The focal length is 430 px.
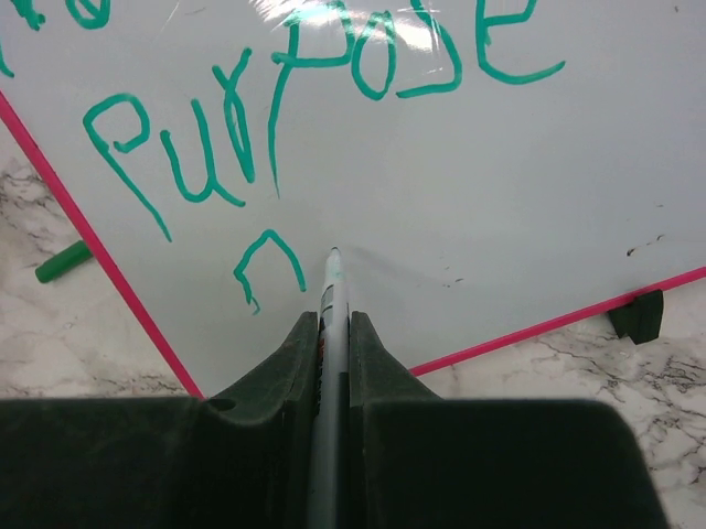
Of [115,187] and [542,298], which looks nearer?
[115,187]

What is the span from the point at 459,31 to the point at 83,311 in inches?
10.97

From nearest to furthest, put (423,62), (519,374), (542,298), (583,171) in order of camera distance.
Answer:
(423,62) < (583,171) < (542,298) < (519,374)

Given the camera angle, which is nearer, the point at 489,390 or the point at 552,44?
the point at 552,44

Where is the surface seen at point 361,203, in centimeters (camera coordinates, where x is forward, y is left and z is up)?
(19.2, -0.2, 2.8)

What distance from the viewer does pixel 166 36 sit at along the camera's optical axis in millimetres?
159

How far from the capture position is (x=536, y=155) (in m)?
0.189

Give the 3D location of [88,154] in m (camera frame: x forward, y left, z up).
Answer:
(0.174, 0.109, 0.046)

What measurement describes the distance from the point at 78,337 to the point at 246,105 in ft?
0.690

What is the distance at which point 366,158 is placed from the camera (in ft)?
0.603

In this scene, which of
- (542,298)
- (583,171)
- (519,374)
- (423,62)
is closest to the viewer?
(423,62)

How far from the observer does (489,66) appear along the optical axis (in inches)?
6.78

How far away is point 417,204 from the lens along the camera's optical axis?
0.194m

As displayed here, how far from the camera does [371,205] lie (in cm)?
19.2

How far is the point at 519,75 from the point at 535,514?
18.1 cm

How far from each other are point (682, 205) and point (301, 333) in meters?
0.195

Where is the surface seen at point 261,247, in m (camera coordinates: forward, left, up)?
(0.196, 0.043, 0.009)

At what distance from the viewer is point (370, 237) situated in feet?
0.651

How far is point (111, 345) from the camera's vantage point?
28.0 centimetres

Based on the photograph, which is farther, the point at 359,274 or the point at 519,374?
the point at 519,374

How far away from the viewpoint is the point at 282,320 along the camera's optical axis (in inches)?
8.34

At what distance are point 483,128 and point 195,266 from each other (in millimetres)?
141

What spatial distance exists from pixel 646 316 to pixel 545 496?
0.230m
